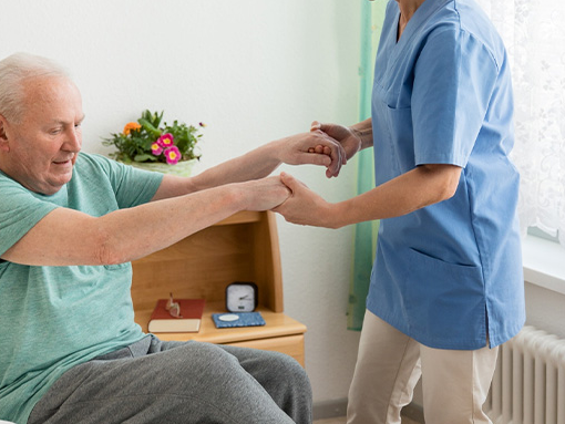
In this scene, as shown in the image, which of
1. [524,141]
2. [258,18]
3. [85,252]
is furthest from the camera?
[258,18]

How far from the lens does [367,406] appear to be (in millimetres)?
2033

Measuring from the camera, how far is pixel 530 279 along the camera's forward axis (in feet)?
8.28

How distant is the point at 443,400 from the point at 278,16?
164 centimetres

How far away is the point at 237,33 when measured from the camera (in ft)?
9.63

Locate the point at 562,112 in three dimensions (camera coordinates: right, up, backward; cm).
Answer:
(78, 28, -237)

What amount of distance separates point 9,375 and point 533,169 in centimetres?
161

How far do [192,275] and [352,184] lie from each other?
72 cm

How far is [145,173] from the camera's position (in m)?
2.01

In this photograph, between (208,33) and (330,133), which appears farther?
(208,33)

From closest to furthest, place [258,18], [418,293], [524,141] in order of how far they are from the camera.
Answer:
[418,293] → [524,141] → [258,18]

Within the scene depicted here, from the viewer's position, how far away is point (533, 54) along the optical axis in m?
2.43

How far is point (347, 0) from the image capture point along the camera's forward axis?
120 inches

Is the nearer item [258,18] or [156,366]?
[156,366]

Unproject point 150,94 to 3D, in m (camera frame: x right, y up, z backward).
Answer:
(-0.46, 0.40, -2.84)

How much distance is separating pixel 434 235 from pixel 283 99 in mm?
1347

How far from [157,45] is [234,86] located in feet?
1.02

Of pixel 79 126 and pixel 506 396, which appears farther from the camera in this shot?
pixel 506 396

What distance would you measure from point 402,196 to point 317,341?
1.64 meters

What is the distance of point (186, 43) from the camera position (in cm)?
287

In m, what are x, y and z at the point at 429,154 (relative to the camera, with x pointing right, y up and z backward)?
(0.29, 0.11, -1.64)

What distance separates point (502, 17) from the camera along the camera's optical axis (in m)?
2.53

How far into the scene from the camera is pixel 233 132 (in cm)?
298
